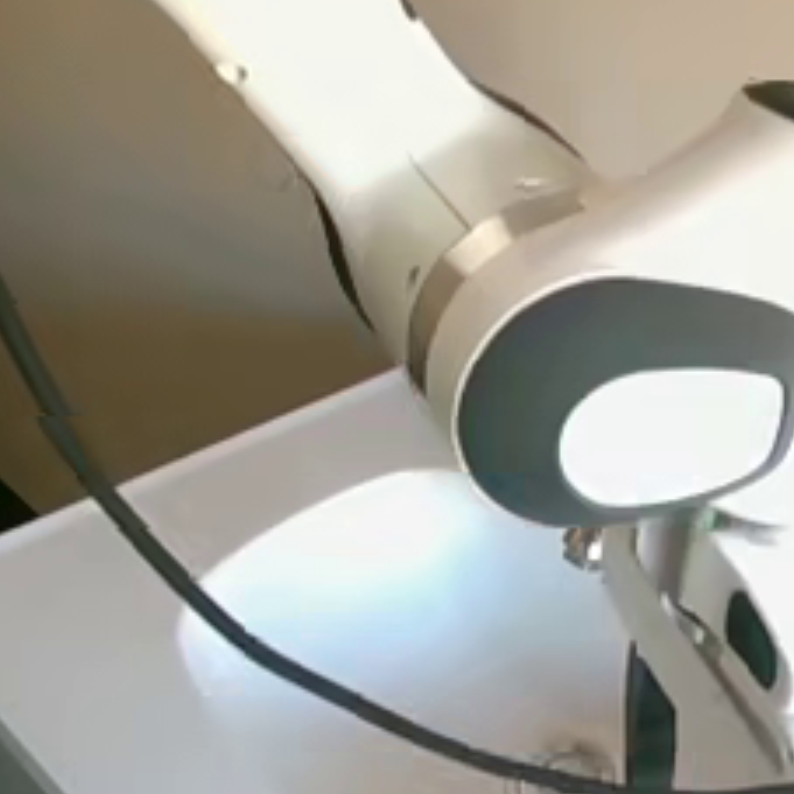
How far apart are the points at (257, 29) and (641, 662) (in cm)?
32.1
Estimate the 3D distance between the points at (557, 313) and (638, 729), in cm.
29.1
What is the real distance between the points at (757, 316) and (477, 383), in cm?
8.3
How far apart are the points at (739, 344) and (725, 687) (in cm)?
16.8
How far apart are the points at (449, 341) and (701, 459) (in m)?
0.08
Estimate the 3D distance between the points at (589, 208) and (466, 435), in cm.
7.7
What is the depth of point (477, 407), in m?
0.39
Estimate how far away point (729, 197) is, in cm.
39.4
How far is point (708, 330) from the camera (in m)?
0.38
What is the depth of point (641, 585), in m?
0.57
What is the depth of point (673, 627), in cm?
54.7
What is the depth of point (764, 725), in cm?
48.4
